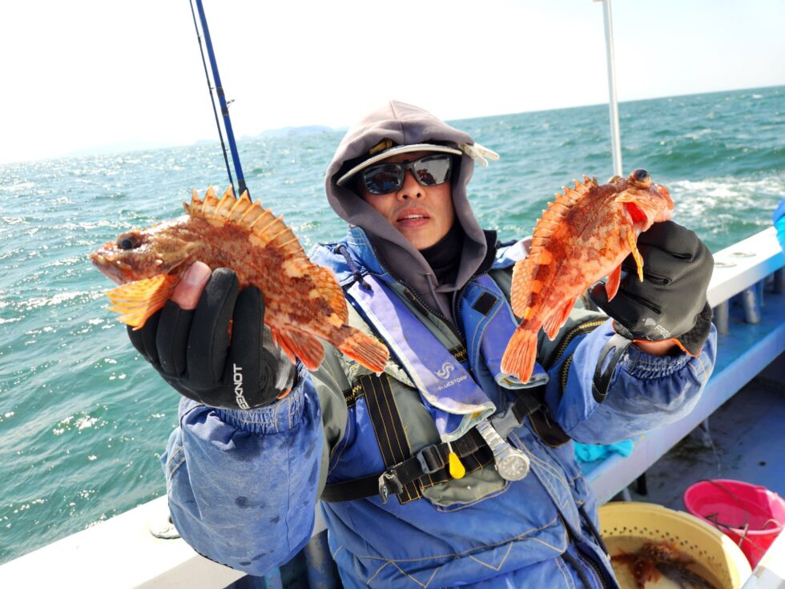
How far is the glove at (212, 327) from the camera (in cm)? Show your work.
Opposite edges: (177, 285), (286, 395)
Actual size ≈ 12.7 cm
Apparent size = √((286 − 177)² + (395 − 285)²) = 155 px
Focal length ≈ 520 px
Depth = focal length × actual size / apparent size = 520 × 12.7 / 155 = 42.6 cm
